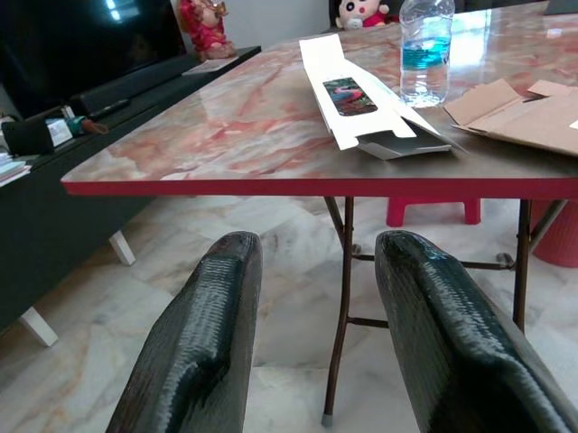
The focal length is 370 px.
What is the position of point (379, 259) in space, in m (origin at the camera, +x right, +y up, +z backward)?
(0.024, -0.012, -0.100)

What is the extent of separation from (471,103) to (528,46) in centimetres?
30.4

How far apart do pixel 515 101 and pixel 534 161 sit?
12.6 centimetres

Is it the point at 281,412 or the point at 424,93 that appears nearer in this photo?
the point at 424,93

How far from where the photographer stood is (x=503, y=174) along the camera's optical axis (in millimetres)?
274

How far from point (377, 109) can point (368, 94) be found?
53 millimetres

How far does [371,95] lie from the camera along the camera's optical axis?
1.228 ft

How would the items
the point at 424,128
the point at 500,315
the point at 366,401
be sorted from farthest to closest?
the point at 366,401 > the point at 424,128 > the point at 500,315

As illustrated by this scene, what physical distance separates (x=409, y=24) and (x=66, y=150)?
3.527ft

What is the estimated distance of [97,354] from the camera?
3.716ft

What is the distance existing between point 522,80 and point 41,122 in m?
1.165

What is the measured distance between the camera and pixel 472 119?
0.353 m

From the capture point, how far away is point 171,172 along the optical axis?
0.401m

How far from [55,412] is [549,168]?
4.035 ft

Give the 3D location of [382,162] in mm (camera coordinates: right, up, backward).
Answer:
(81, 45, -324)

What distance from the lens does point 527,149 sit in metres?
0.295

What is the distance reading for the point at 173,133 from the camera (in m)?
0.518

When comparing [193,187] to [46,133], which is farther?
[46,133]

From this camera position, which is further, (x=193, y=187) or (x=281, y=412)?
(x=281, y=412)

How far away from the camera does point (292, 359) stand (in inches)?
39.61

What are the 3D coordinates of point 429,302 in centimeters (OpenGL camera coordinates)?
(2.5, -1.6, -6.5)

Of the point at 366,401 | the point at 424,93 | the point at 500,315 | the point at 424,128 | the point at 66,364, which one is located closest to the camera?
the point at 500,315

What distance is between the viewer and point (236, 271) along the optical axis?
70mm
